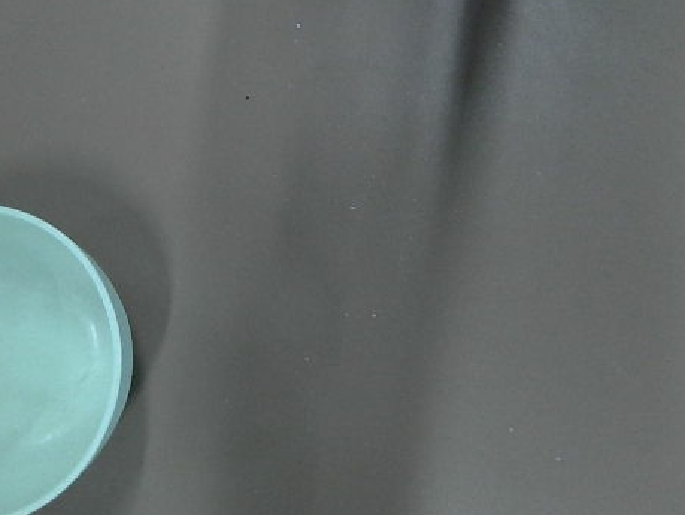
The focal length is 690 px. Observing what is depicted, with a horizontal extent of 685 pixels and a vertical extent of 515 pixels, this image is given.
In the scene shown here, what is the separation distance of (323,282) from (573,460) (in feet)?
0.47

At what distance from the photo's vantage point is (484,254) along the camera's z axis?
1.068ft

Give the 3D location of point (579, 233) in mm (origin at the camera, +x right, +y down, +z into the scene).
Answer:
(111, -11, 321)

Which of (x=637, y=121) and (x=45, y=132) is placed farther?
(x=45, y=132)

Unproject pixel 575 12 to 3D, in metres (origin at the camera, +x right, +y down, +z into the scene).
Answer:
(0.111, -0.117, 0.330)

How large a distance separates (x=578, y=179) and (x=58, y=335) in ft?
0.87

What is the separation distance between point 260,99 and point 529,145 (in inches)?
5.24

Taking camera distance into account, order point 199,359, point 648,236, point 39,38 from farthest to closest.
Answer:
1. point 39,38
2. point 199,359
3. point 648,236

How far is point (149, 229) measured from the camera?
348mm

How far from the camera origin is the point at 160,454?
1.105 feet

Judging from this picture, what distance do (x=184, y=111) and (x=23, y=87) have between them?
0.09 metres

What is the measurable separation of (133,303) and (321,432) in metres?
0.11

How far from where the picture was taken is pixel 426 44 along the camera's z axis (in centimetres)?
33.8

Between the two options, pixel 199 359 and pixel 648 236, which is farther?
pixel 199 359

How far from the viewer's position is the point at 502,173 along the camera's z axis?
1.076ft

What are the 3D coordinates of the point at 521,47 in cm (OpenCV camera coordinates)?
(8.6, -10.1, 33.2)

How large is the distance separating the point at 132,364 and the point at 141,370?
0.02 m

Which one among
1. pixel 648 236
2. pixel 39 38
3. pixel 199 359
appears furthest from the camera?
pixel 39 38

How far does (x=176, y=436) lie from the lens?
33.7 cm

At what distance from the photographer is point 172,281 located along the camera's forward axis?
34.4 centimetres

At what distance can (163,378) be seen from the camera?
0.34m

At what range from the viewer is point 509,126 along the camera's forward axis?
329 mm

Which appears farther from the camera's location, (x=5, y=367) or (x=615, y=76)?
(x=5, y=367)
